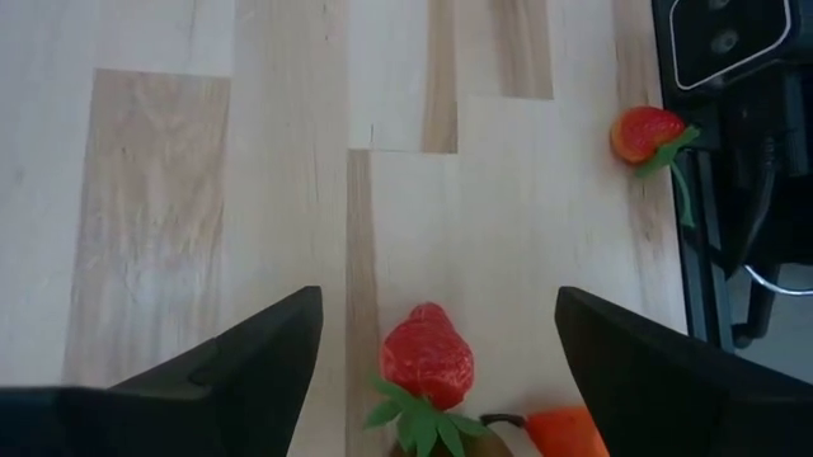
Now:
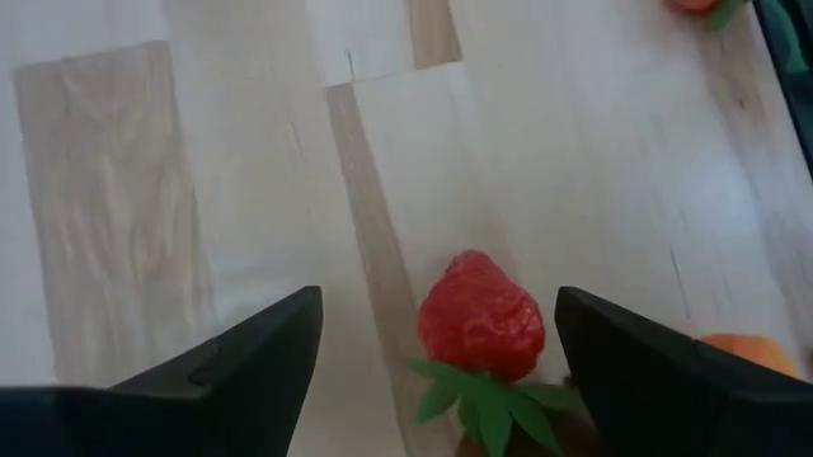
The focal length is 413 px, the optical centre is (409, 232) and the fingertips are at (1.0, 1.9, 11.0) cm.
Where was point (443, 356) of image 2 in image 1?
[396, 379]
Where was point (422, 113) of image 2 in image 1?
[418, 187]
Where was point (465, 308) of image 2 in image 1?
[420, 348]
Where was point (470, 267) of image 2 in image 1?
[429, 316]
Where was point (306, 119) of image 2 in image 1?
[328, 170]
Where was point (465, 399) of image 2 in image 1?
[405, 415]
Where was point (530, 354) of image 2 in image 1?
[460, 391]
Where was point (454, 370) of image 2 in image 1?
[402, 391]
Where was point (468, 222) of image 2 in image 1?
[434, 278]
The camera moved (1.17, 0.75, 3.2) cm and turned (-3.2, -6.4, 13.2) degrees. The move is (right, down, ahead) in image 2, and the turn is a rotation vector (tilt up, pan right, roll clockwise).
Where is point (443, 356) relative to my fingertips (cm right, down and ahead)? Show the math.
Match in image 1: (396, 379)
Lens distortion: small
Without the rotation = (396, 379) rotated by (3.2, 6.4, -13.2) degrees = (473, 348)
Shift in x = 473 − 443 = 30 px
Pixels from centre = 473 − 409 = 64 px
Depth = (focal length × move right − pixels from centre × move ahead) / shift = (413 × 1.17 − 64 × 3.2) / 30 = (483.21 − 204.8) / 30 = 278.41 / 30 = 9.3 cm
Right of the camera = (x − centre x) × depth / focal length = (443 − 409) × 9.3 / 413 = 0.8 cm
Down from the camera = (y − centre y) × depth / focal length = (356 − 232) × 9.3 / 413 = 2.8 cm
Offset = (right, down, depth) − fingertips = (0.8, 2.8, 9.3) − (1.0, 1.9, 11.0) = (-0.2, 0.9, -1.7) cm
Is that point where the fingertips would close? yes
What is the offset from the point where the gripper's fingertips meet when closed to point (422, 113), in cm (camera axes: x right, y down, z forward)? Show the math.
Match in image 1: (418, 187)
Lens distortion: small
Without the rotation = (418, 187) rotated by (3.2, 6.4, -13.2) degrees = (451, 157)
Shift in y = 157 − 113 = 44 px
Pixels from centre = 157 − 232 = -75 px
Depth = (focal length × move down − pixels from centre × move ahead) / shift = (413 × 0.75 − (-75) × 3.2) / 44 = (309.75 − (-240)) / 44 = 549.75 / 44 = 12.5 cm
Right of the camera = (x − centre x) × depth / focal length = (422 − 409) × 12.5 / 413 = 0.4 cm
Down from the camera = (y − centre y) × depth / focal length = (113 − 232) × 12.5 / 413 = -3.6 cm
Offset = (right, down, depth) − fingertips = (0.4, -3.6, 12.5) − (1.0, 1.9, 11.0) = (-0.6, -5.5, 1.5) cm
Is that point where the fingertips would close? no
